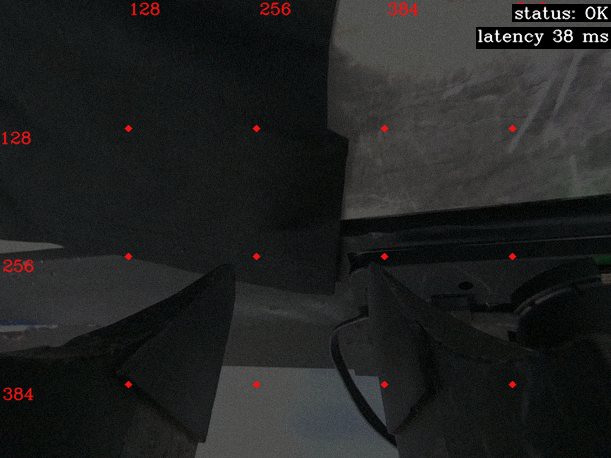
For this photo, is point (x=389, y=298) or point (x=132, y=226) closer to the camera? Point (x=389, y=298)
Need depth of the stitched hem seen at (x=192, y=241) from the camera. 18.5 cm
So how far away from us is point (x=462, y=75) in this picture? 11.2 cm
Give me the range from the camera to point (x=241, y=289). 20.3 cm
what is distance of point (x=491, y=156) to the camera 12.9 cm
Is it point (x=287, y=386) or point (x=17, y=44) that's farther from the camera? Point (x=287, y=386)
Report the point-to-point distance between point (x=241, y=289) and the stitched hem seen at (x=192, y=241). 3.8 cm
